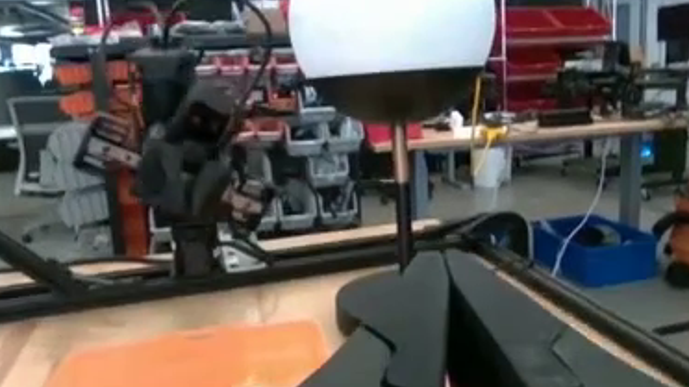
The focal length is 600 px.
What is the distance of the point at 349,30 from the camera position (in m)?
0.518

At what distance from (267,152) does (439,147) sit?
0.762 metres

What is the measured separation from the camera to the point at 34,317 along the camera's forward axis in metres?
0.731

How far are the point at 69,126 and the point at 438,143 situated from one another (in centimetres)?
196.5

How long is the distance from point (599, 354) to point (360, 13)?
481 mm

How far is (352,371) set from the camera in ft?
0.208

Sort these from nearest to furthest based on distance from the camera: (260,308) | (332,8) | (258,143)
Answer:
1. (332,8)
2. (260,308)
3. (258,143)

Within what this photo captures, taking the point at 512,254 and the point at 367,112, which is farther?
the point at 512,254

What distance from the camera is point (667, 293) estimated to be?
2767 mm

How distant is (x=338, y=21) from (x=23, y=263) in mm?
487

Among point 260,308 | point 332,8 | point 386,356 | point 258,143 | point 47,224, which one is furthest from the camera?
point 47,224

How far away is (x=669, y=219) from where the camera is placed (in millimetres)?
2855

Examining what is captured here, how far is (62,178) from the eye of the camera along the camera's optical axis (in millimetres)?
3280

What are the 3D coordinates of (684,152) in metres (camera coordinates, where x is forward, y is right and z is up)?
(3.835, 2.271, 0.272)

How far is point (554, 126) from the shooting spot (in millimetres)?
2952

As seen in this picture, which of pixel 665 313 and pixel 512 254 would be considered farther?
pixel 665 313

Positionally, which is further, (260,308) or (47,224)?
(47,224)

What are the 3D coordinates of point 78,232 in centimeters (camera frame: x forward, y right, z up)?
(332.0, -142.7, -20.6)

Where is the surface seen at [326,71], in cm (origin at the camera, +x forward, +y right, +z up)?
(53.9, -1.5, 11.1)

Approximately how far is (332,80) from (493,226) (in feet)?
1.362

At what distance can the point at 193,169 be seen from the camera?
1.912 ft

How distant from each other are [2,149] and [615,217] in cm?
382.6

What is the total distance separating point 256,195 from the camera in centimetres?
60.7
